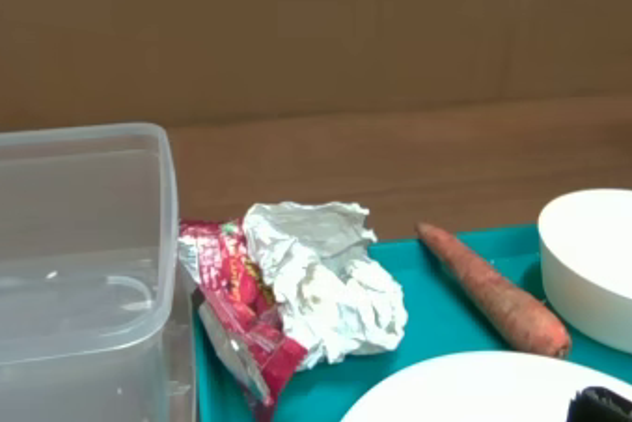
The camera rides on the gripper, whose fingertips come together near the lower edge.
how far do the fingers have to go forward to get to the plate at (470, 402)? 14.5 cm.
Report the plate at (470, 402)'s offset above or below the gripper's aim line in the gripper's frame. Down 14.3 cm.
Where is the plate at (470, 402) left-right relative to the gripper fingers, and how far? Right 9.2 cm.
